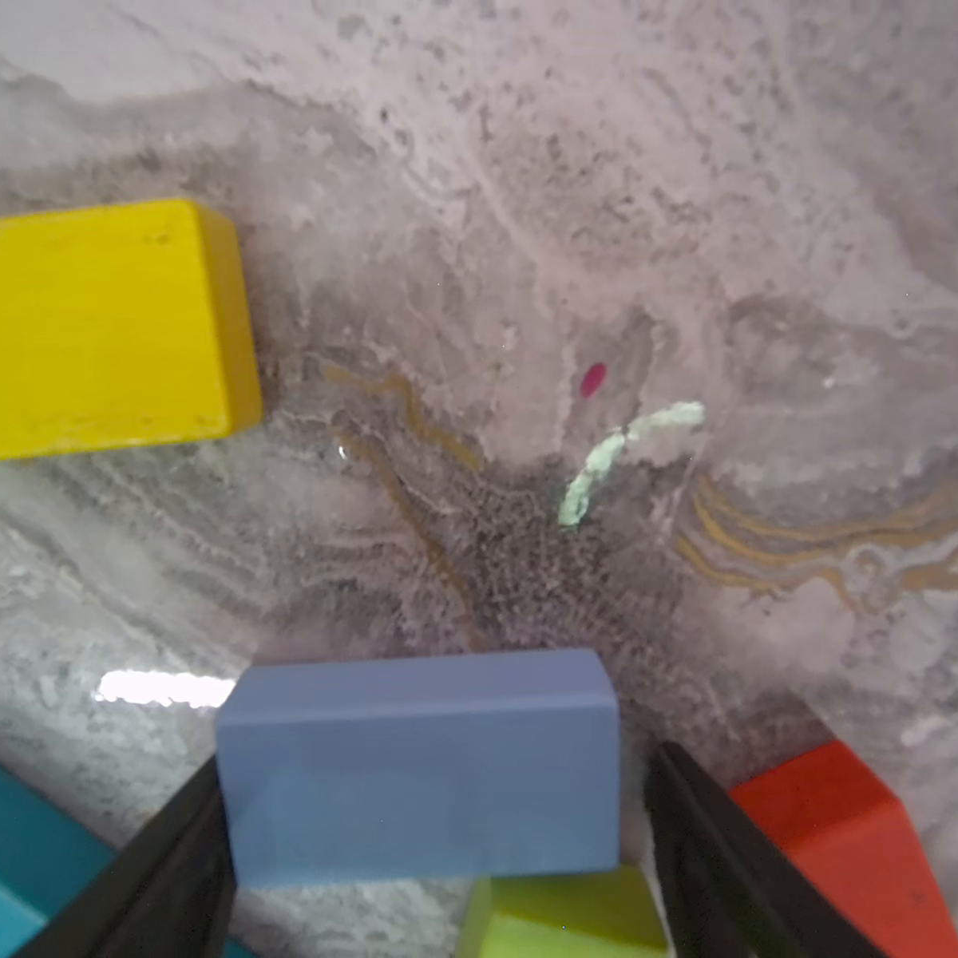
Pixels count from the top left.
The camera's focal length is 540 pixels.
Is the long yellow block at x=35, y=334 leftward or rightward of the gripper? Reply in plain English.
The long yellow block at x=35, y=334 is positioned to the gripper's left.
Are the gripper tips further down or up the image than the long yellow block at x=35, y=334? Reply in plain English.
In the image, the gripper tips appear further down.
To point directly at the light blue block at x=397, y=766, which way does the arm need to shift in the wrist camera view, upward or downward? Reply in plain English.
To be aimed dead at the light blue block at x=397, y=766, I should move in my camera view up.
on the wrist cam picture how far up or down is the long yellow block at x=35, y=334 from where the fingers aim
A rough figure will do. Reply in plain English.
In the wrist camera image, the vertical offset of the long yellow block at x=35, y=334 from the gripper's pointing line is 3 inches up.
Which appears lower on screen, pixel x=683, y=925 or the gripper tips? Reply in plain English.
In the picture, pixel x=683, y=925 appears lower than the gripper tips.
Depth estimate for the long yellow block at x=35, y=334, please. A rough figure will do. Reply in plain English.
Seen from the camera, the long yellow block at x=35, y=334 lies at a depth of 3 inches.
